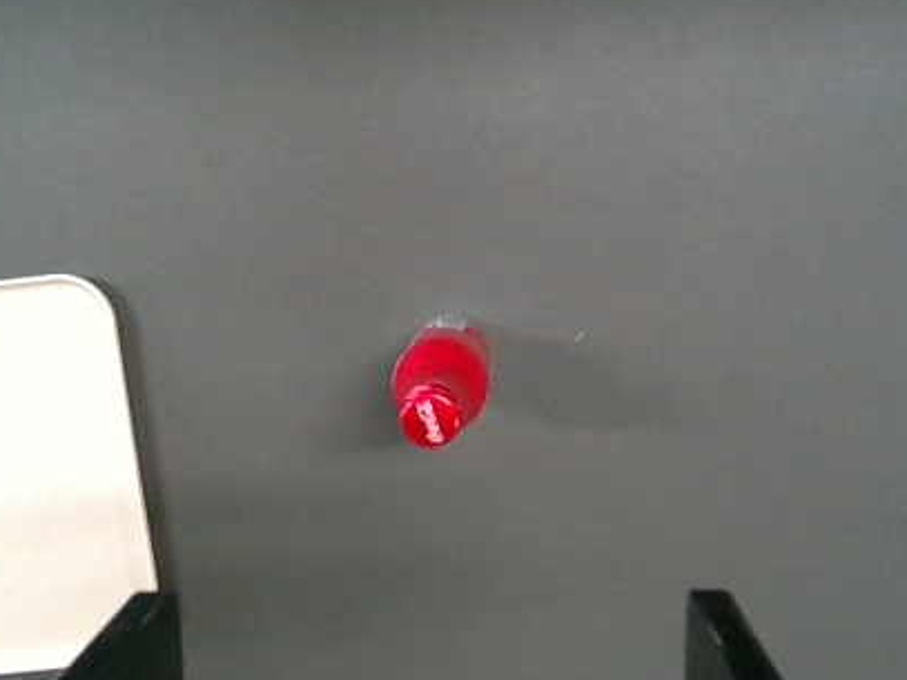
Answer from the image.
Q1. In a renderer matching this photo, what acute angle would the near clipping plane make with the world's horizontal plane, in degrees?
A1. approximately 7 deg

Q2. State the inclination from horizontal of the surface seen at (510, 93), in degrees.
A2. approximately 0 deg

